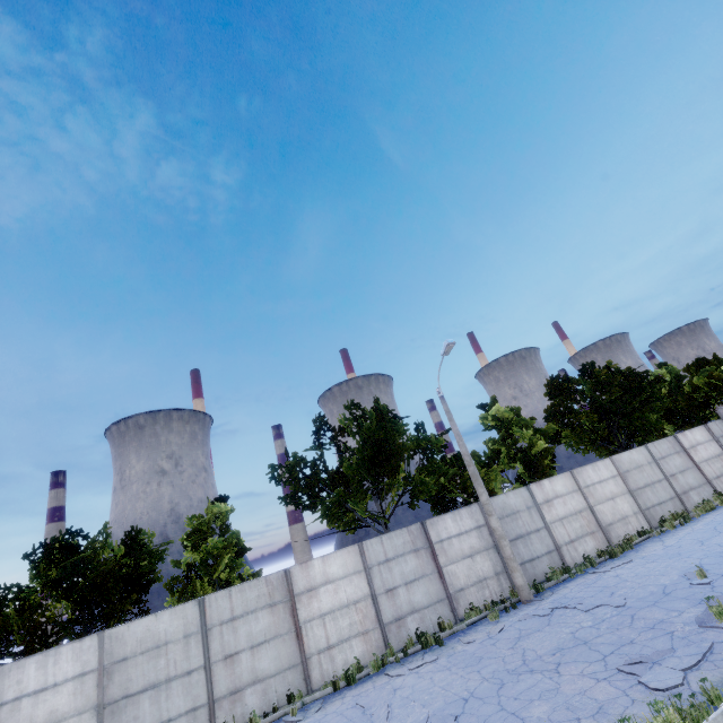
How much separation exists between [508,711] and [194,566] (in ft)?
48.8

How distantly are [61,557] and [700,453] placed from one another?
33206 millimetres

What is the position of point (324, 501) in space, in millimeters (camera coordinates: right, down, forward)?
(-1968, 7478, 19375)

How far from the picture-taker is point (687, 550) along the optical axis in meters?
13.3

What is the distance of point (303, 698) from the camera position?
11602 mm

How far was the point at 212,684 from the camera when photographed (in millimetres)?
11312

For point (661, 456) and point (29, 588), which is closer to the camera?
point (29, 588)

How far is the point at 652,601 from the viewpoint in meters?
10.1

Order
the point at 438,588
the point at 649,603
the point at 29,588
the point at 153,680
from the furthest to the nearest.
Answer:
the point at 29,588, the point at 438,588, the point at 153,680, the point at 649,603

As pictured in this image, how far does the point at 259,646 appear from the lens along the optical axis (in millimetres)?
12008

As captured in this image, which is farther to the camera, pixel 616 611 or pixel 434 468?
pixel 434 468

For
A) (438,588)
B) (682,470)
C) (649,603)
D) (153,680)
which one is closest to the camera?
(649,603)

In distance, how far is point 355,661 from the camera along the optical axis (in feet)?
41.0

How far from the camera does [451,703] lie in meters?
8.39

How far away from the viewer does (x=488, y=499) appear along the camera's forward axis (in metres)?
15.0

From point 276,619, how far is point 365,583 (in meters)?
3.37

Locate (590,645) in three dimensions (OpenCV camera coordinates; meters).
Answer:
(5.62, 6.98, 8.88)

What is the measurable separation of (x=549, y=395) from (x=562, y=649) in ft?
69.0

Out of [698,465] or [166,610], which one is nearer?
[166,610]

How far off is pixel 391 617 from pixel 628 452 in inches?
619

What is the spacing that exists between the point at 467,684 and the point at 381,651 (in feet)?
15.8

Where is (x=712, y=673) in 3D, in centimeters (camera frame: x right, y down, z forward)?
(627, 559, 646)

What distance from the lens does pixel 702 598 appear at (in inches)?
369
